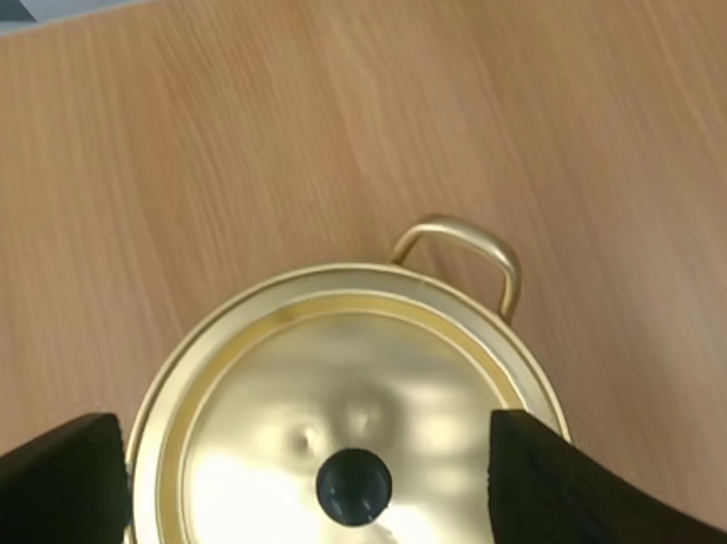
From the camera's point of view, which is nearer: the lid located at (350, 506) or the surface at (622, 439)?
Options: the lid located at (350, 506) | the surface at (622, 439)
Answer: the lid located at (350, 506)
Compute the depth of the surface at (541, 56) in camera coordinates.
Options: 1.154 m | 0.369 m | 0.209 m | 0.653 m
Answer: 0.369 m
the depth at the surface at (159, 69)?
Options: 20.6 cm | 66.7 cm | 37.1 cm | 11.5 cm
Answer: 37.1 cm
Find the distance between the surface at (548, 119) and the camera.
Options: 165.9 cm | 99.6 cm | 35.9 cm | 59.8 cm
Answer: 35.9 cm
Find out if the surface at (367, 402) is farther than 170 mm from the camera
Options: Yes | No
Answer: Yes
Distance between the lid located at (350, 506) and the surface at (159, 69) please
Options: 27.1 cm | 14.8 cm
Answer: 27.1 cm
